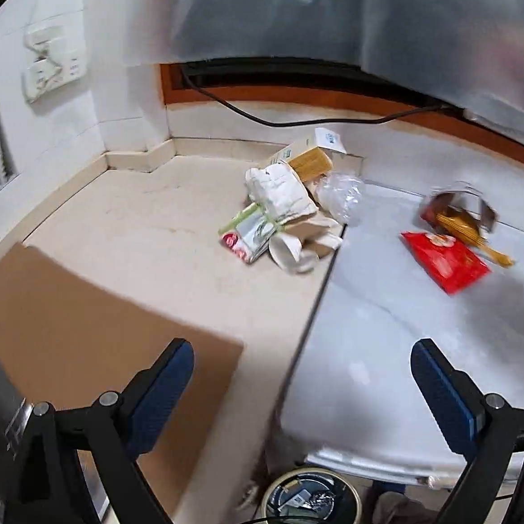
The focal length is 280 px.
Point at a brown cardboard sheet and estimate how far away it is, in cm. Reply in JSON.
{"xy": [66, 341], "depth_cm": 20.7}
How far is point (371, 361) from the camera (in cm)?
22.8
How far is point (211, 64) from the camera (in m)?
0.364
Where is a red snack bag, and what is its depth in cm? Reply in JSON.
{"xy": [451, 264], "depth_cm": 29.5}
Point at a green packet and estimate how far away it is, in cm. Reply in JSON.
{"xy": [246, 235], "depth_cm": 30.8}
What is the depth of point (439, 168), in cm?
38.6
